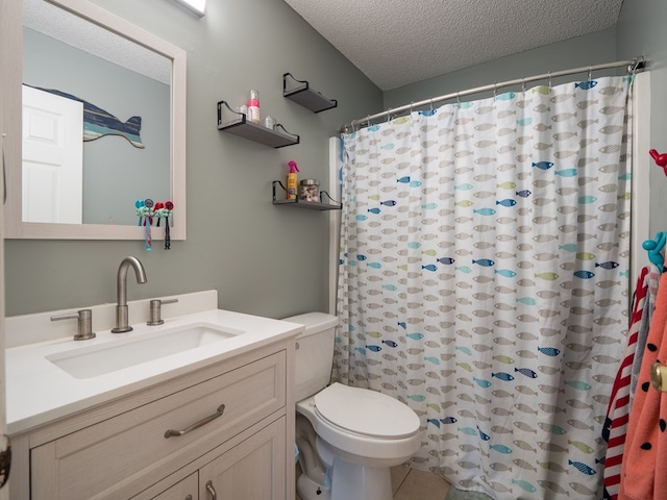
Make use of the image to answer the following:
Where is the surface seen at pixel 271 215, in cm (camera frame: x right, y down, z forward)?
(-32, -18, 171)

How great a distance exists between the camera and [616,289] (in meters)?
1.41

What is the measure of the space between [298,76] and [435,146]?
87 cm

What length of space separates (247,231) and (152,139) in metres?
0.55

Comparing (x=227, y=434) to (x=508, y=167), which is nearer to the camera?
(x=227, y=434)

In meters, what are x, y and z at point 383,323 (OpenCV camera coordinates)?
(0.30, 0.44, 1.98)

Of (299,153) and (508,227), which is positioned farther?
(299,153)

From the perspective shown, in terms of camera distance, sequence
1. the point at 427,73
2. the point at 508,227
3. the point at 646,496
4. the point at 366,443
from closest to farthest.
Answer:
the point at 646,496 → the point at 366,443 → the point at 508,227 → the point at 427,73

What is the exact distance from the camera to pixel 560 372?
1.48 meters

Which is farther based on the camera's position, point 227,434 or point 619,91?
point 619,91

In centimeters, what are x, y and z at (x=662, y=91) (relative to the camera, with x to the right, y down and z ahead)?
(115, -55, 114)

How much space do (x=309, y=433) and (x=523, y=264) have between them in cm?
131

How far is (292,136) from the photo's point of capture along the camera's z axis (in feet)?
5.22

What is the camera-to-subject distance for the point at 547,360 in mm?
1469

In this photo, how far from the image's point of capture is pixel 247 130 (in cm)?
146

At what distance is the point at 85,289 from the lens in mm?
1053

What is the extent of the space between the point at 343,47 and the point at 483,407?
2272 mm

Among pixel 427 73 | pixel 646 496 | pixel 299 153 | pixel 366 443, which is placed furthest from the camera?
pixel 427 73

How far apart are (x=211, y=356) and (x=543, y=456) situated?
1558 millimetres

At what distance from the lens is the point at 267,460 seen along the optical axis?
3.36 feet

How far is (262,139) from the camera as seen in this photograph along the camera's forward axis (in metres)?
1.57

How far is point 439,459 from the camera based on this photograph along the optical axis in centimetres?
174

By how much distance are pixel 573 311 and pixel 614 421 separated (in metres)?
0.51
